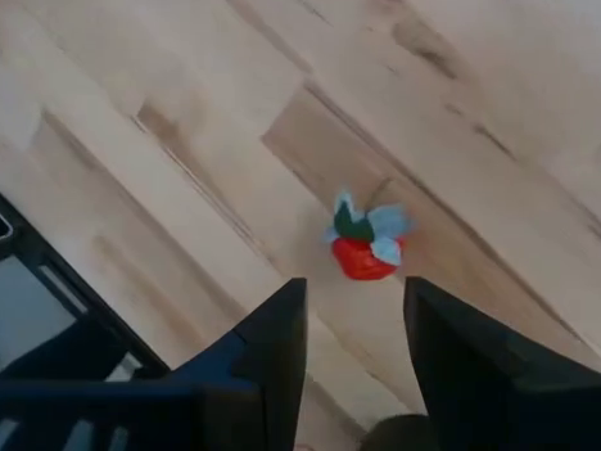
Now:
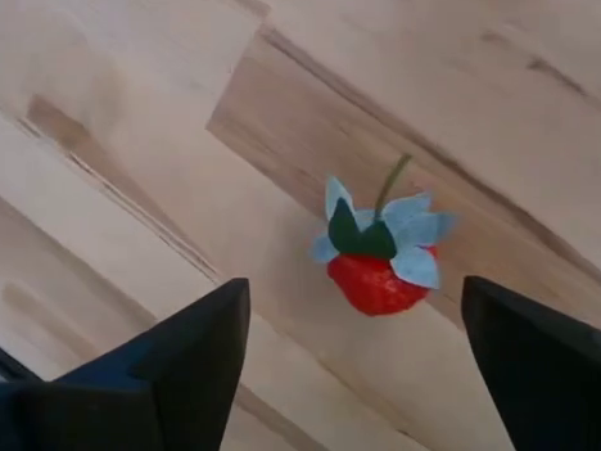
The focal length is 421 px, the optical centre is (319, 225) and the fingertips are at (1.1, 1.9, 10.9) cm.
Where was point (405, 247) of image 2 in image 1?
[380, 236]
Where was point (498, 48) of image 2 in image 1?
[456, 115]
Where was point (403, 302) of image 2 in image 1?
[377, 274]
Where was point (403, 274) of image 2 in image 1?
[378, 254]
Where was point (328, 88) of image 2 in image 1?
[344, 124]
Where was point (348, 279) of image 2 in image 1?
[342, 255]
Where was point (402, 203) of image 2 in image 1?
[383, 210]
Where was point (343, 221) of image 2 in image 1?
[343, 216]
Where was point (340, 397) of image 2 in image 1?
[329, 343]
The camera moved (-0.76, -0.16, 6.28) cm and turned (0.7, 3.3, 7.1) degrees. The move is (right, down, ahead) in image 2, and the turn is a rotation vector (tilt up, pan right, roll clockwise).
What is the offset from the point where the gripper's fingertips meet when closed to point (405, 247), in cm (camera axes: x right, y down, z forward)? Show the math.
Match in image 1: (380, 236)
Lens distortion: small
With the camera's turn undone = (380, 236) rotated by (-0.7, -3.3, -7.1) degrees = (357, 235)
Parallax in x = 357 - 405 = -48 px
Pixels from centre = 357 - 319 = 38 px
Depth = (focal length · move right - pixels from centre · move ahead) / parallax = (421 · (-0.76) - 38 · 6.28) / (-48) = (-319.96 - 238.64) / (-48) = -558.6 / (-48) = 11.6 cm
Right of the camera = (x - centre x) · depth / focal length = (405 - 319) · 11.6 / 421 = 2.4 cm
Down from the camera = (y - centre y) · depth / focal length = (247 - 225) · 11.6 / 421 = 0.6 cm
From the fingertips = (right, down, depth) - fingertips = (2.4, 0.6, 11.6) - (1.1, 1.9, 10.9) = (1.3, -1.3, 0.7) cm
Between the fingers? maybe
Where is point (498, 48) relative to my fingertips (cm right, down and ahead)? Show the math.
Match in image 1: (456, 115)
Lens distortion: small
With the camera's turn undone = (456, 115) rotated by (-0.7, -3.3, -7.1) degrees = (415, 108)
Parallax in x = 415 - 498 = -83 px
Pixels from centre = 415 - 319 = 96 px
Depth = (focal length · move right - pixels from centre · move ahead) / parallax = (421 · (-0.76) - 96 · 6.28) / (-83) = (-319.96 - 602.88) / (-83) = -922.84 / (-83) = 11.1 cm
Right of the camera = (x - centre x) · depth / focal length = (498 - 319) · 11.1 / 421 = 4.7 cm
Down from the camera = (y - centre y) · depth / focal length = (48 - 225) · 11.1 / 421 = -4.7 cm
From the fingertips = (right, down, depth) - fingertips = (4.7, -4.7, 11.1) - (1.1, 1.9, 10.9) = (3.6, -6.6, 0.2) cm
Between the fingers? no
